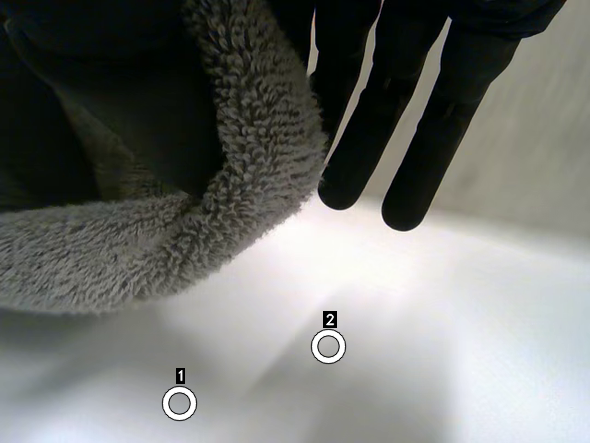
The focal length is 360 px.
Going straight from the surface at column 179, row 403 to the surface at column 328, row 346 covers 10 cm.
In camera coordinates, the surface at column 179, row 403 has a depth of 19 cm.
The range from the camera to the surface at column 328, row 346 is 25 cm.
